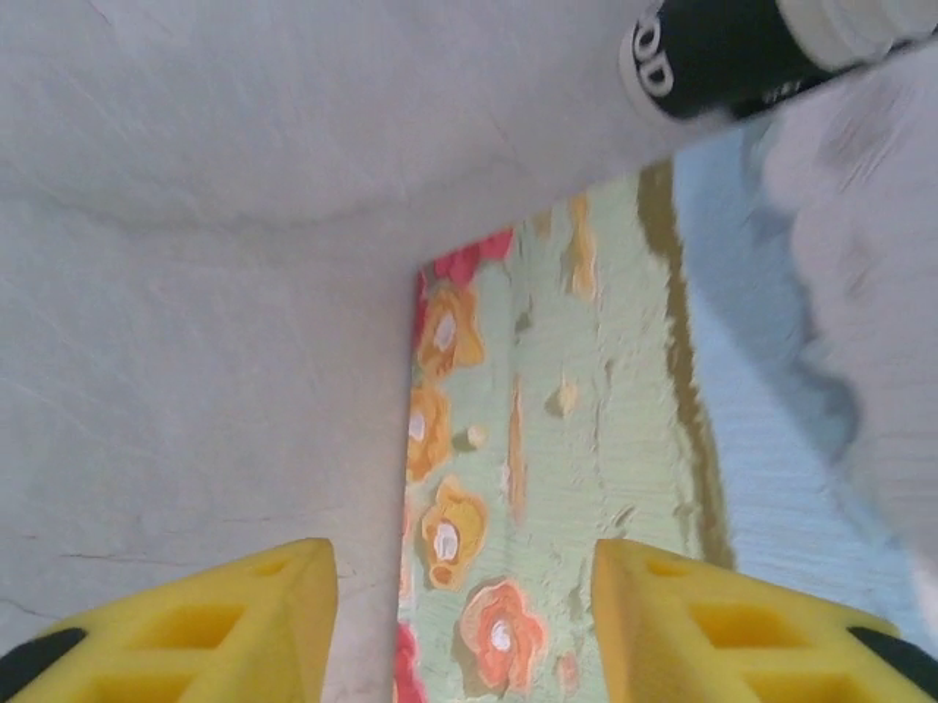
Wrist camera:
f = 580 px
1. how far is the hand from the floral paper bag at pixel (x=557, y=484) at the finger tips
Measure in m. Number only.
0.075
